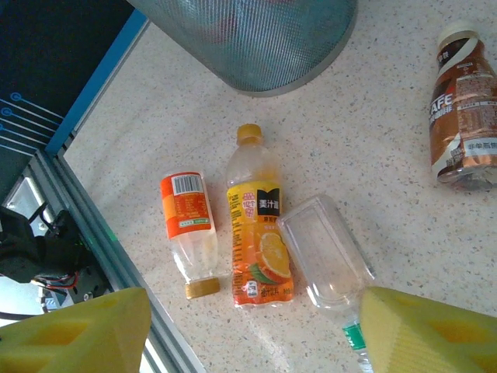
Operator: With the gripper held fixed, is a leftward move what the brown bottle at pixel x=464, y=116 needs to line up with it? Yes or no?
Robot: yes
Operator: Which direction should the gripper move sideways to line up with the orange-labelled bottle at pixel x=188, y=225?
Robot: left
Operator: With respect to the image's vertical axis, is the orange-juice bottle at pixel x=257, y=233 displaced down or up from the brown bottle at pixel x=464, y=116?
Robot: down
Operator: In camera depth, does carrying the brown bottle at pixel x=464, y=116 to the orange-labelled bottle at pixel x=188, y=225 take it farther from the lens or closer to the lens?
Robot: farther
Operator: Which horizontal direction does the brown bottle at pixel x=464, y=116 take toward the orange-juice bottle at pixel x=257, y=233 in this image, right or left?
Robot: left
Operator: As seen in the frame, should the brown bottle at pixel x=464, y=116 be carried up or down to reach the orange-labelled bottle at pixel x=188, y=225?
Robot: down
